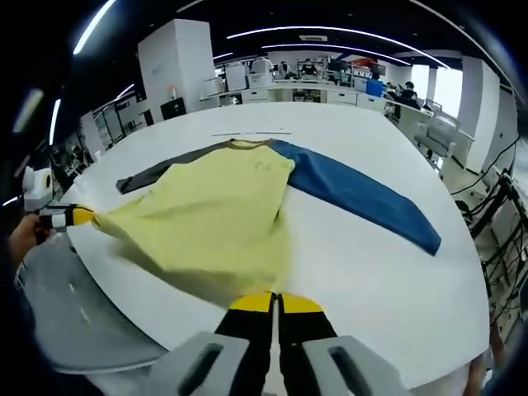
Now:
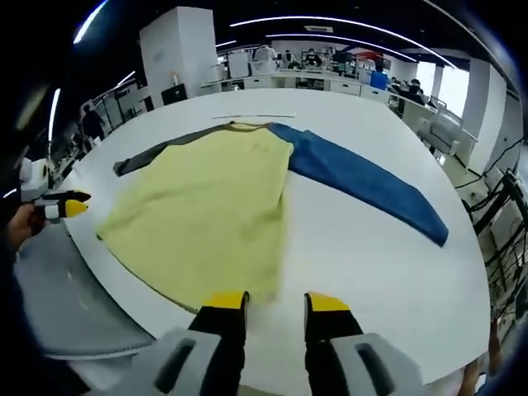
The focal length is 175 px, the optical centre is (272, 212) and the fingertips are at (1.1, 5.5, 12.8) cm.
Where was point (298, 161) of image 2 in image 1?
[297, 177]
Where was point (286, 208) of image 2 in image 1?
[286, 222]
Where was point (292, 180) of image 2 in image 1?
[290, 194]
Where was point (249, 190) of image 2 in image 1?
[252, 208]
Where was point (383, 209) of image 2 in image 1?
[376, 222]
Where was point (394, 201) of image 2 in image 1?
[388, 214]
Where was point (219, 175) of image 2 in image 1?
[223, 194]
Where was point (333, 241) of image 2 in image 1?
[330, 253]
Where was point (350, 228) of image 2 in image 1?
[345, 241]
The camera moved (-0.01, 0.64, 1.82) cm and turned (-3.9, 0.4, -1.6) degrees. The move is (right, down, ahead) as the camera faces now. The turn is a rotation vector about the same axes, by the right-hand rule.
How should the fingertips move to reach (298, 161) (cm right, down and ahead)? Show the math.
Same point in image 1: (297, 177)
Lens distortion: small
With the camera's turn undone = (297, 177) rotated by (3.9, -0.4, 1.6) degrees = (297, 165)
Shift in y = 165 − 161 = 4 px, too small to triangulate
Depth by eye ≈ 28.7 cm
Right of the camera ≈ 4.6 cm
Down from the camera ≈ -8.7 cm
From the fingertips = (right, down, depth) − fingertips = (4.6, -8.7, 28.7) − (1.1, 5.5, 12.8) = (3.5, -14.2, 15.9) cm
Would closing now pinch that exact spot? no
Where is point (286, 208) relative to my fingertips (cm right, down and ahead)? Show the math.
Same point in image 1: (286, 222)
Lens distortion: small
With the camera's turn undone = (286, 222) rotated by (3.9, -0.4, 1.6) degrees = (285, 210)
Shift in y = 210 − 208 = 2 px, too small to triangulate
Depth by eye ≈ 22.4 cm
Right of the camera = (x − centre x) × depth ÷ focal length = (286 − 272) × 22.4 ÷ 175 = 1.8 cm
Down from the camera = (y − centre y) × depth ÷ focal length = (208 − 212) × 22.4 ÷ 175 = -0.5 cm
From the fingertips = (right, down, depth) − fingertips = (1.8, -0.5, 22.4) − (1.1, 5.5, 12.8) = (0.7, -6.0, 9.6) cm
Would closing now pinch that exact spot? no
